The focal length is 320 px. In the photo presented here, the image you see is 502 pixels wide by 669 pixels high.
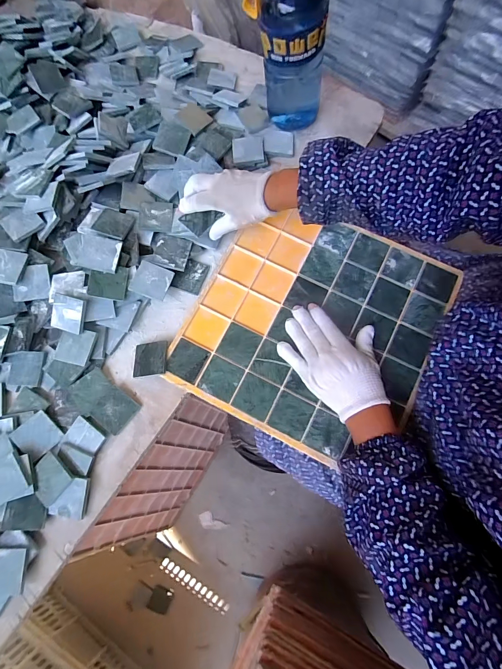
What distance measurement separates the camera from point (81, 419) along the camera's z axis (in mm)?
429

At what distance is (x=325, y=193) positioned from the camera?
0.370 m

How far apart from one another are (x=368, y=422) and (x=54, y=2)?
1013 millimetres

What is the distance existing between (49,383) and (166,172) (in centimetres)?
35.5

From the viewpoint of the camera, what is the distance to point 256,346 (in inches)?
17.42

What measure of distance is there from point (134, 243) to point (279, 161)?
0.885 feet

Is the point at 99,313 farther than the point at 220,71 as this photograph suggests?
No

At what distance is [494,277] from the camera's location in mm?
436

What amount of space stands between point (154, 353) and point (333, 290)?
267 millimetres

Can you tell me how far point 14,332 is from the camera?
17.75 inches

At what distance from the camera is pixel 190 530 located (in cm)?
82.5

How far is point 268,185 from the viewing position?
398 millimetres

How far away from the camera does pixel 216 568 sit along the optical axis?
31.00 inches

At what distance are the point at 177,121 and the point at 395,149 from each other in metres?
0.353

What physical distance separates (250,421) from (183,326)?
161 millimetres

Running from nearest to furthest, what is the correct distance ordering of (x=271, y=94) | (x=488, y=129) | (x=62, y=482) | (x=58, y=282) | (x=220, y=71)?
(x=488, y=129)
(x=62, y=482)
(x=58, y=282)
(x=271, y=94)
(x=220, y=71)

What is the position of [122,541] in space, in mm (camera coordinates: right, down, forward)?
(-259, 419, 649)

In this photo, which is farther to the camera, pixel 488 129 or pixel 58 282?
pixel 58 282

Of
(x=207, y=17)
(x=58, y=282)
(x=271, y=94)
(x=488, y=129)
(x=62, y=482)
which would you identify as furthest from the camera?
(x=207, y=17)

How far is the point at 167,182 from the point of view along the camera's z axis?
0.485 metres

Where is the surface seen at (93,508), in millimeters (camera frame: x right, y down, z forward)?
(-199, 219, 405)

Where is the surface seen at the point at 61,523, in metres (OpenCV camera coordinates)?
(-0.239, 0.239, 0.406)

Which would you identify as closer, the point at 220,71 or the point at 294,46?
the point at 294,46
